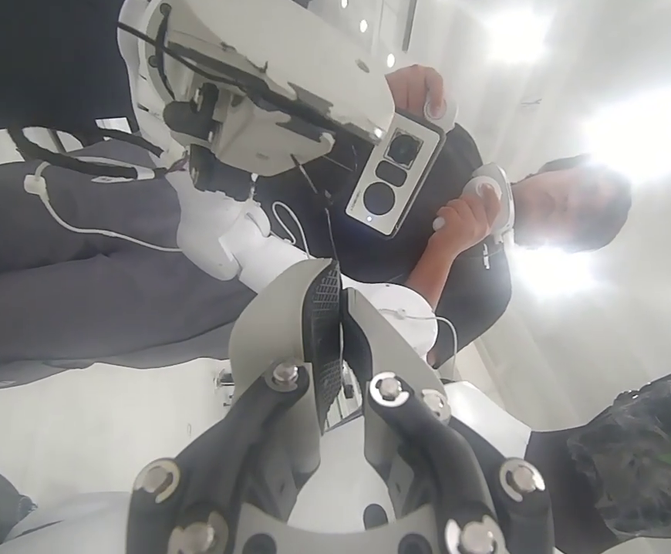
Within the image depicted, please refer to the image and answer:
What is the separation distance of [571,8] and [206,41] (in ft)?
18.239

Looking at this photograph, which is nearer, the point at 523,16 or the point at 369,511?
the point at 369,511

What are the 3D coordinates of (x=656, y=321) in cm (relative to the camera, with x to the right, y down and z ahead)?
(346.8, 46.9, 374.4)

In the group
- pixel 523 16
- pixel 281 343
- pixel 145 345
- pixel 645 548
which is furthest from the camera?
pixel 523 16

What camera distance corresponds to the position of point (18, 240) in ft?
2.119

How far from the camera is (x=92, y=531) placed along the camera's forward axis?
0.384 m

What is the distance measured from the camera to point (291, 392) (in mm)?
89

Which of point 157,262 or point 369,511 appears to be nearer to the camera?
point 369,511

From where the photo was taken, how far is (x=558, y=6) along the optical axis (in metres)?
4.090

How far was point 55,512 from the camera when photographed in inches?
16.74

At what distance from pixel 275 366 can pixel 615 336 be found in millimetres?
5154

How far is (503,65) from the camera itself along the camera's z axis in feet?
15.742

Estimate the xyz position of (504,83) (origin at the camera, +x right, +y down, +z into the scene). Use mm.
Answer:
(2233, -2551, 4871)

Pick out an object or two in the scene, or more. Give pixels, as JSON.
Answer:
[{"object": "strand", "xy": [328, 228]}]

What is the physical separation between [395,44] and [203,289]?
6.733 m

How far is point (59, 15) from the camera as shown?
0.570 metres

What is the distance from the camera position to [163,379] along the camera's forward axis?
10.091 feet
